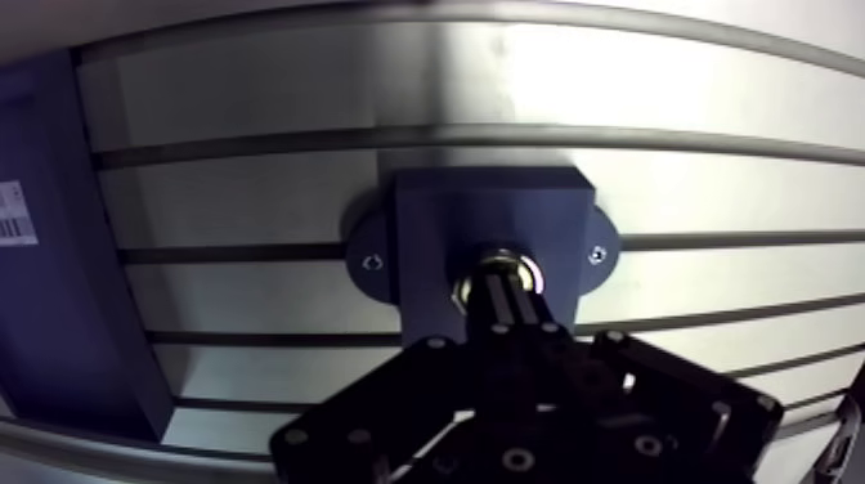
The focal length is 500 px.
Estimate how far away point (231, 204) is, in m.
0.202
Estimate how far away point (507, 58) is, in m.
0.174
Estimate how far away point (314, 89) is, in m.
0.179
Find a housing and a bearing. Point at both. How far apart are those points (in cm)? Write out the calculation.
Housing: at (438, 219), depth ≈ 18.0 cm
Bearing: at (528, 273), depth ≈ 18.2 cm
Offset in the image plane ≈ 3.9 cm
Depth offset = 18.2 − 18.0 = 0.2 cm
Distance = √(offset in the image plane² + depth offset²) = √(3.9² + 0.2²) = 3.9 cm
